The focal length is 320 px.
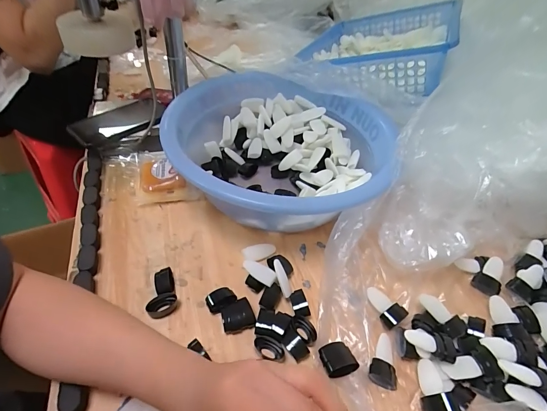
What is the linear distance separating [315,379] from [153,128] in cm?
48.8

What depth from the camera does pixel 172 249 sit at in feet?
1.43

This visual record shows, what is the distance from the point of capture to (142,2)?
40.5 cm

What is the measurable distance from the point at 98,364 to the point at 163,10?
1.332 feet

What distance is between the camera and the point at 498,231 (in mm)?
449

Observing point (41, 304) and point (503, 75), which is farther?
point (503, 75)

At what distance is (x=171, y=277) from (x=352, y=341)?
22.5 cm

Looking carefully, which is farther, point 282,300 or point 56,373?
point 282,300

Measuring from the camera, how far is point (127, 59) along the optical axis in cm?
81.8

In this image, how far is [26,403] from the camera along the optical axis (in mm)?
394

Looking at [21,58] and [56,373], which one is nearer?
[56,373]

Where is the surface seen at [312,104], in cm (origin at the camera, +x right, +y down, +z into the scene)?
(7.3, -18.7, 59.4)

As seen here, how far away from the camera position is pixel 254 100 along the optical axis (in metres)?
0.61

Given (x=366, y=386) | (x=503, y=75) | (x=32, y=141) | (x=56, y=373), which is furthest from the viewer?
(x=32, y=141)

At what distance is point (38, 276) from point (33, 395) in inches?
8.29

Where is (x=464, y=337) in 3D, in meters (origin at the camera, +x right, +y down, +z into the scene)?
(0.216, 0.150, 0.363)

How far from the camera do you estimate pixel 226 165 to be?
546mm

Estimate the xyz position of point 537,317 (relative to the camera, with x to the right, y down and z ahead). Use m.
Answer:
(0.322, 0.137, 0.391)

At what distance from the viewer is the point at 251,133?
1.900 ft

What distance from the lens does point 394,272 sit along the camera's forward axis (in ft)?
1.41

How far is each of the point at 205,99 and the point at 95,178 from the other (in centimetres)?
21.6

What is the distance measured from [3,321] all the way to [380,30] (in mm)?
1037

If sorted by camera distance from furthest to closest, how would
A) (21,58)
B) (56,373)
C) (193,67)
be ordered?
(193,67) > (21,58) > (56,373)
